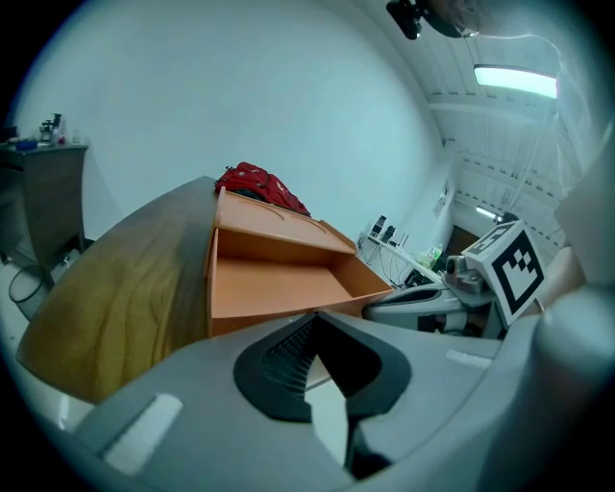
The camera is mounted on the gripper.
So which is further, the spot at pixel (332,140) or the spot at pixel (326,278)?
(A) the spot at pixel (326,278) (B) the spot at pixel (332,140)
(B)

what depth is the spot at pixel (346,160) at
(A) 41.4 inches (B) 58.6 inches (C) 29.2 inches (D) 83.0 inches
(A)

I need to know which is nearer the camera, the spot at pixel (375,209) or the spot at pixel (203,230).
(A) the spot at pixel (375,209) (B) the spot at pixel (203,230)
(B)

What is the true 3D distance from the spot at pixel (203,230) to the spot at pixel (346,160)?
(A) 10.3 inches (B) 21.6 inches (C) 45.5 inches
(C)

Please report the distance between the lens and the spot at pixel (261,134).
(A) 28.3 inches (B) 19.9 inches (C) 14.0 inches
(A)

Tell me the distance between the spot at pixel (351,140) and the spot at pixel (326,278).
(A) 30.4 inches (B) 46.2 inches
(B)

